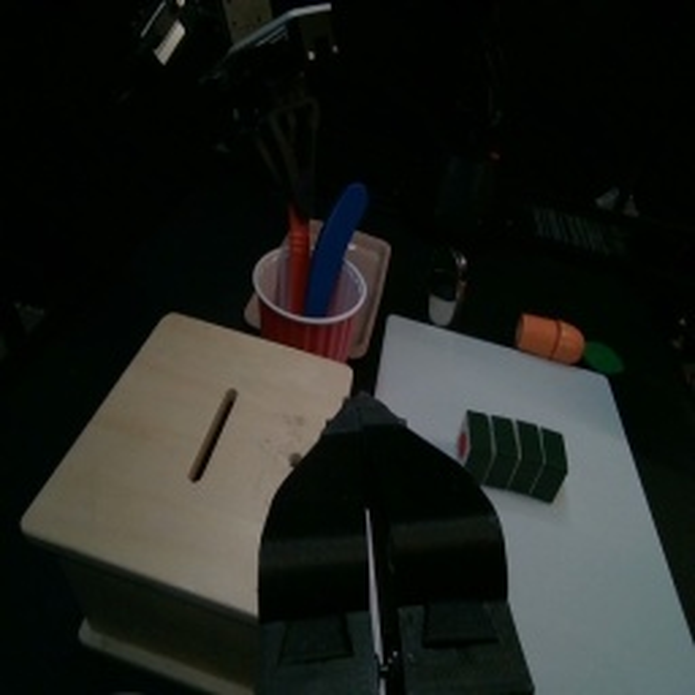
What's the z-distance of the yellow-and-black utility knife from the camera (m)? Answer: yellow-and-black utility knife not visible
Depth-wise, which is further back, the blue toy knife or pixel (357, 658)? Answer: the blue toy knife
